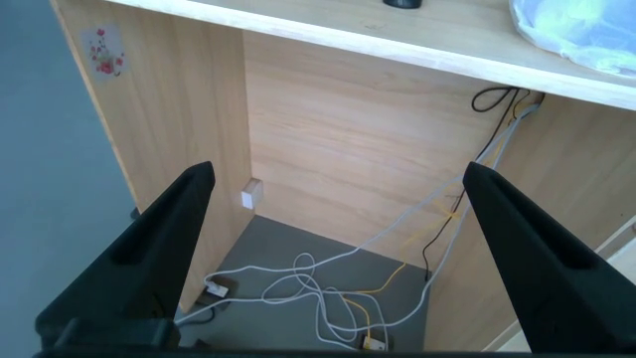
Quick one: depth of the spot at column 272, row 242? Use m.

1.273 meters

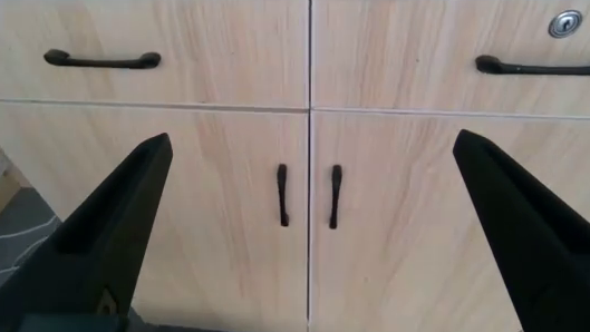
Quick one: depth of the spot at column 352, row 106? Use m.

0.427 meters

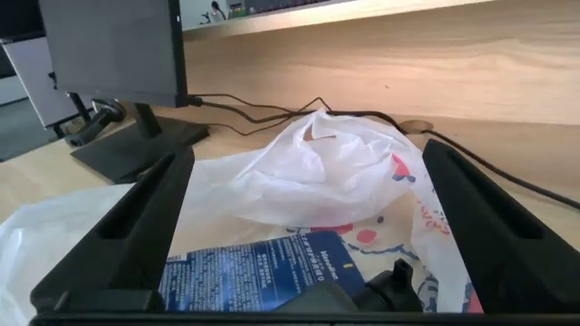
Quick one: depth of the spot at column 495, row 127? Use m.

0.382 meters

